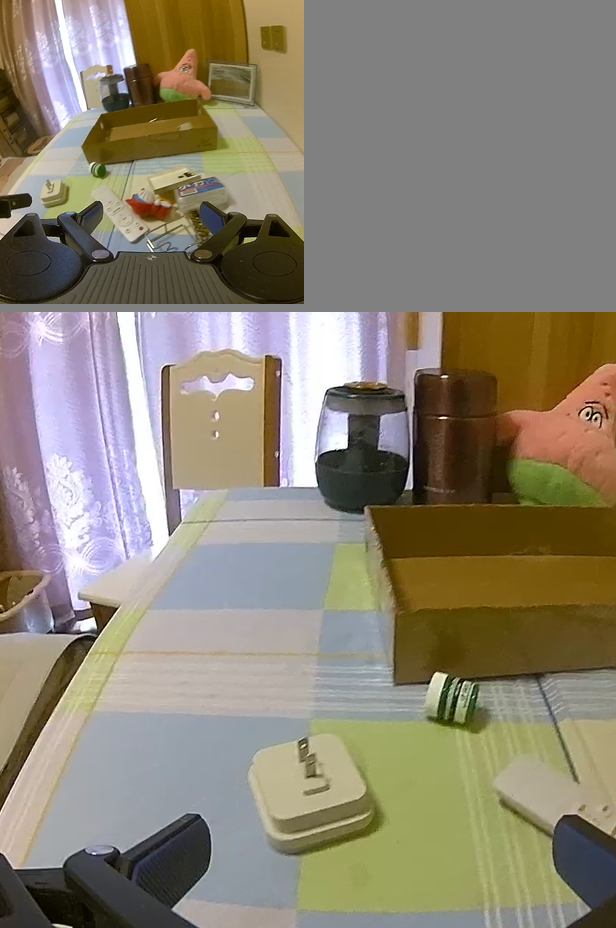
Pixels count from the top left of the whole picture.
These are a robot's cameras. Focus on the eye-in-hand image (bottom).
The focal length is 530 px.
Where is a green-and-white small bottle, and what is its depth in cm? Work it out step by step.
Position in the image: (454, 698)
Edges: (425, 693), (477, 709)
Size in pixels = √((477 − 425)² + (709 − 693)²) = 54 px
True size ≈ 3.6 cm
Distance from the camera = focal length × true size / size in pixels = 530 × 3.6 / 54 = 35.3 cm
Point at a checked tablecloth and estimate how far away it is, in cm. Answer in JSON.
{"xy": [228, 681], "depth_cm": 39.4}
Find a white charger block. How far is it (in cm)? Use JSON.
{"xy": [312, 793], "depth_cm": 28.1}
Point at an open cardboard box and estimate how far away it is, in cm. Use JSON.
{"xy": [566, 645], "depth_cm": 39.0}
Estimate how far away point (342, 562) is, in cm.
54.8
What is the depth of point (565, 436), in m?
0.59
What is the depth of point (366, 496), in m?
0.64
